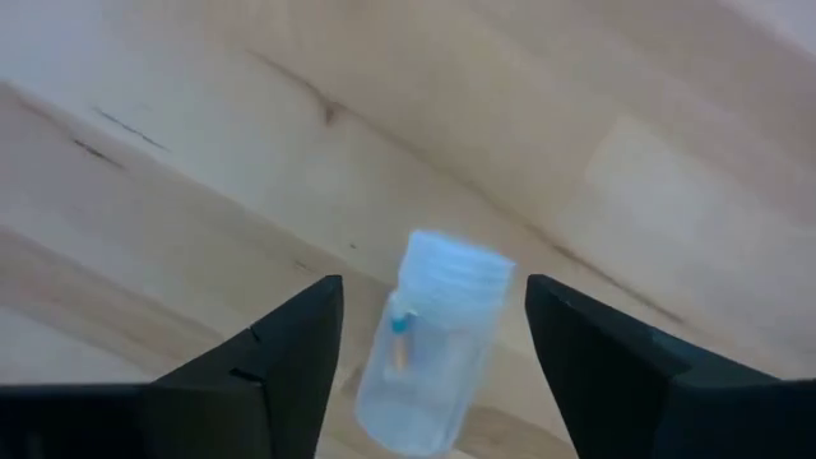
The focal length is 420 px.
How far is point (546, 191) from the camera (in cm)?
14.1
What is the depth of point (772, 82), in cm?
13.5
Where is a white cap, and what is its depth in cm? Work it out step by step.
Position in the image: (454, 273)
Opposite edges: (400, 265), (502, 299)
Apparent span = sqrt((502 - 400)**2 + (299 - 265)**2) = 108 px
True span ~ 3.7 cm
Distance from the camera = focal length * true span / apparent span = 420 * 3.7 / 108 = 14.4 cm
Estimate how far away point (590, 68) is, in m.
0.133
